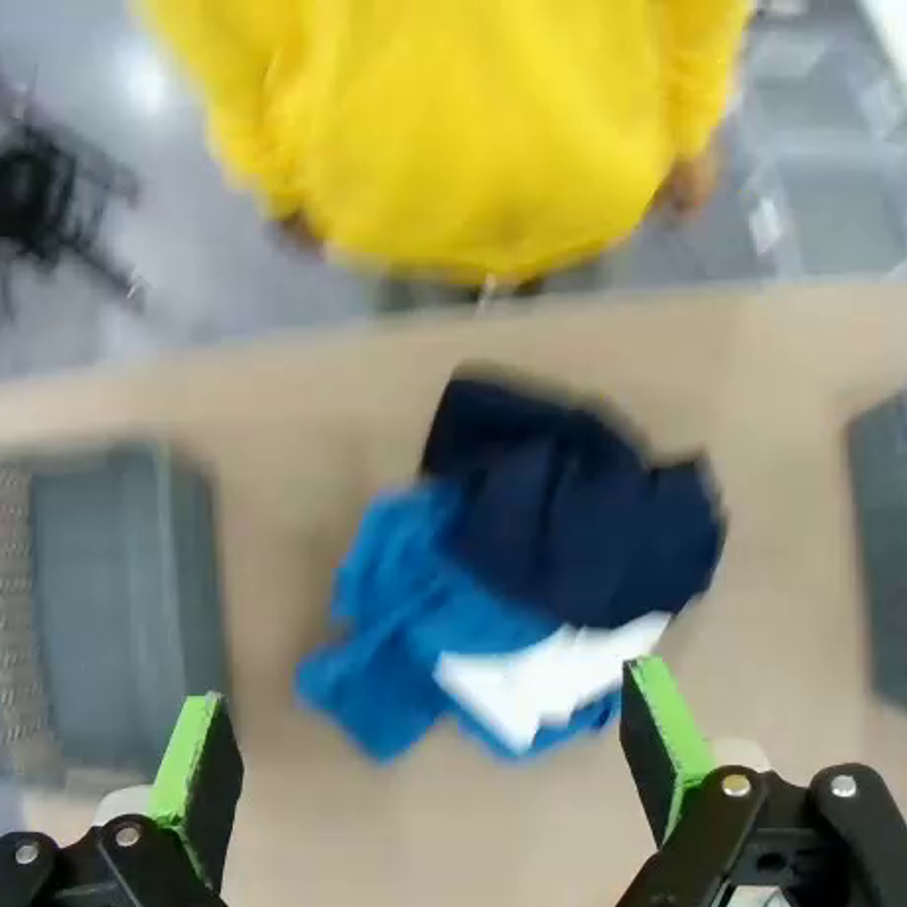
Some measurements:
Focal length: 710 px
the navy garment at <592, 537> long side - 0.240 m
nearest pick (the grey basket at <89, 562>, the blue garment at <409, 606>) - The blue garment
